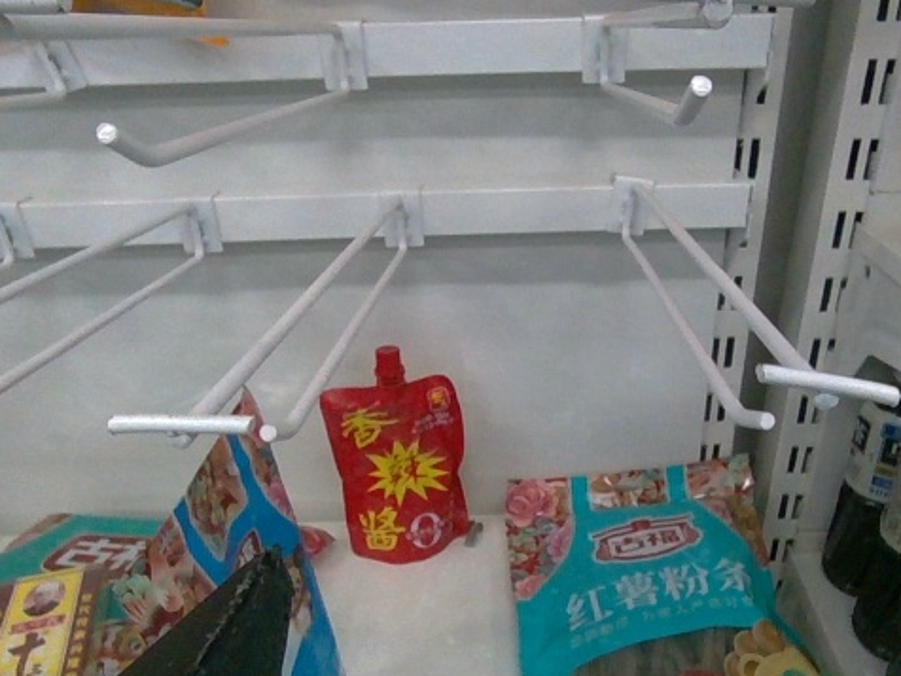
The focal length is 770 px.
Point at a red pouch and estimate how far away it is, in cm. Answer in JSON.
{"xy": [392, 430], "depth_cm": 54.6}
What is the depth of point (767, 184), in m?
0.53
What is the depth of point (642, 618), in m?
0.48
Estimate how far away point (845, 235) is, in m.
0.54
